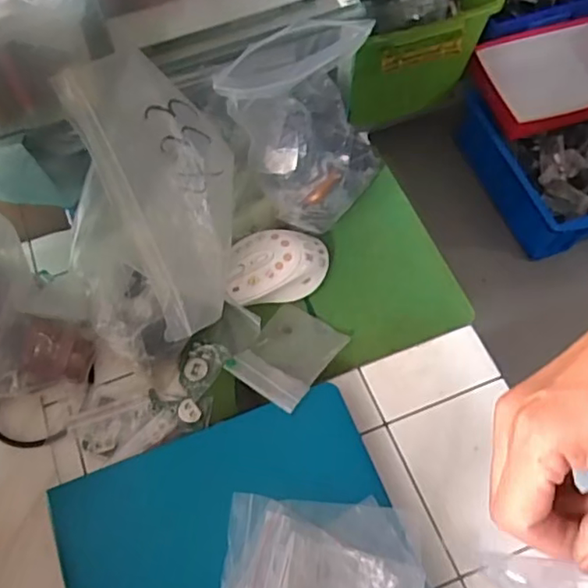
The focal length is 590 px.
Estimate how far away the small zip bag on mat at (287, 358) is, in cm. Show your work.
Edge pixels: (317, 318), (257, 393)
Physical size ≈ 8.0 cm
Size in the image = √((317 - 257)² + (393 - 318)²) = 96 px
Depth = focal length × physical size / size in the image = 590 × 8.0 / 96 = 49.2 cm
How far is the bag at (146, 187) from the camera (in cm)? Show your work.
Edge pixels: (99, 58), (218, 320)
Physical size ≈ 21.3 cm
Size in the image = √((218 - 99)² + (320 - 58)²) = 288 px
Depth = focal length × physical size / size in the image = 590 × 21.3 / 288 = 43.6 cm
